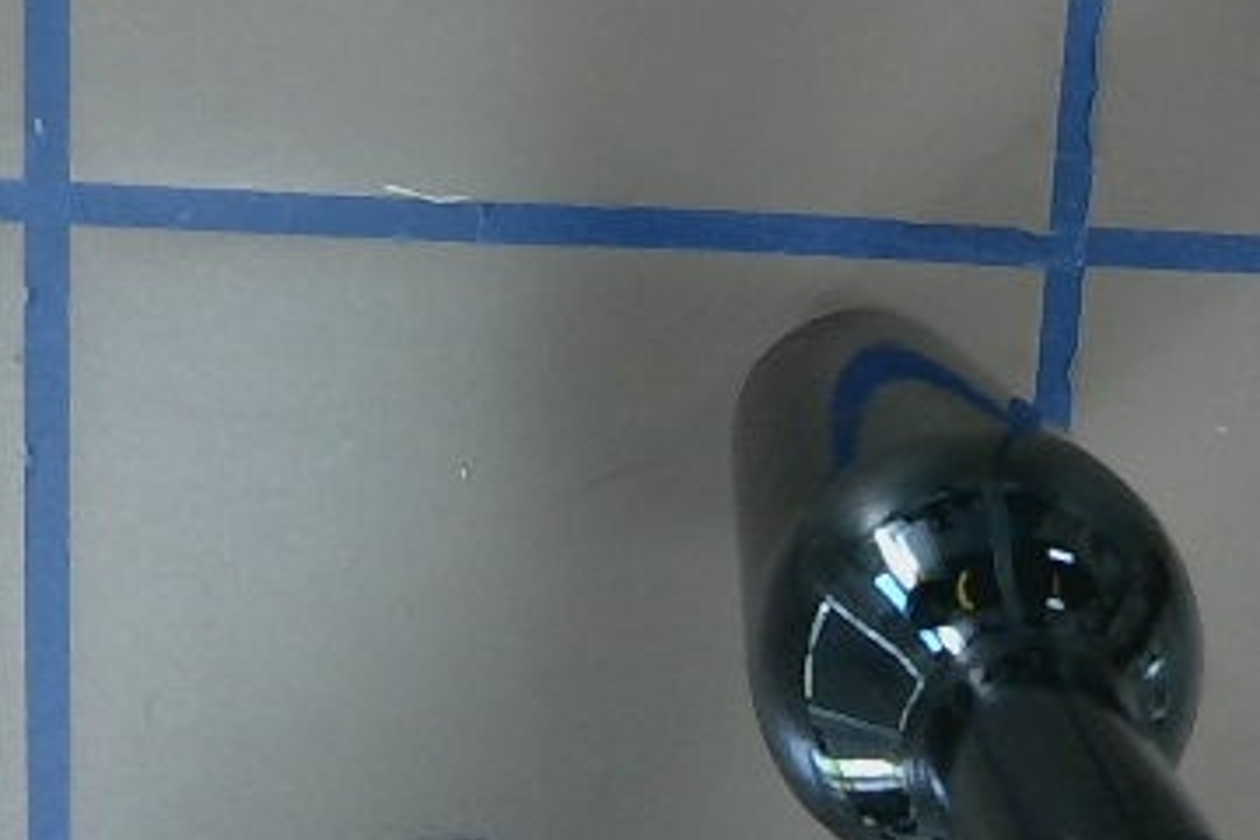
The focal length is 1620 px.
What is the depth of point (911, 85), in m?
0.393
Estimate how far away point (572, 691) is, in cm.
40.5
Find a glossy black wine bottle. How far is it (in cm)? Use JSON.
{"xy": [967, 603], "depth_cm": 23.5}
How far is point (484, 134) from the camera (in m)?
0.383
